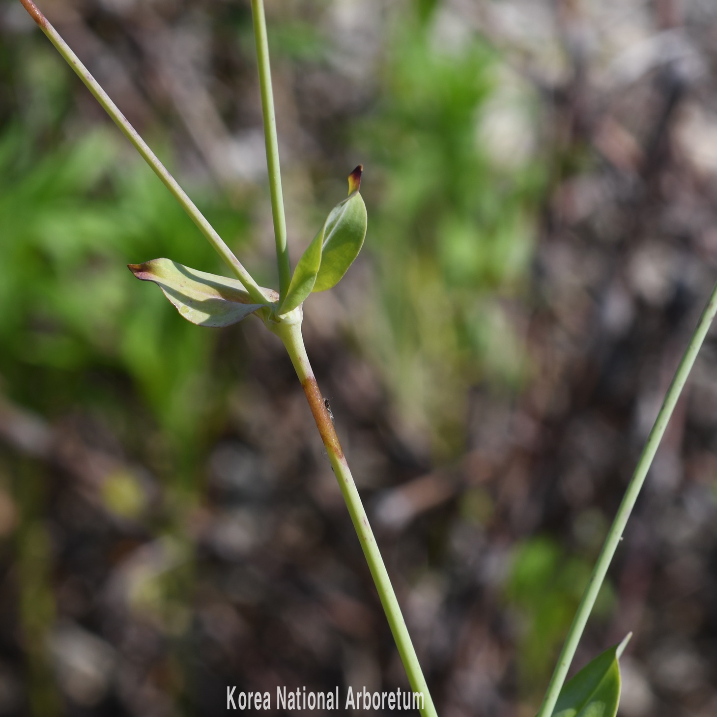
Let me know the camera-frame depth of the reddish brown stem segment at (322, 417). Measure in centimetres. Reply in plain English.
From the viewpoint of this photo, the reddish brown stem segment at (322, 417) is 14.7 centimetres away.
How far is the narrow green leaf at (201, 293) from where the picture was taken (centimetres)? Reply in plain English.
Along the camera's viewing axis, the narrow green leaf at (201, 293) is 15.5 centimetres out.
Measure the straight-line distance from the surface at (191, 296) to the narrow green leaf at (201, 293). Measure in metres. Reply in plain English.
The actual distance between the surface at (191, 296) and the narrow green leaf at (201, 293) is close to 0.002 metres.
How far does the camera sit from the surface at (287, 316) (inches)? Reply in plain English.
Seen from the camera, the surface at (287, 316) lies at a depth of 5.9 inches.
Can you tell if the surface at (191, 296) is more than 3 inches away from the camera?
Yep.
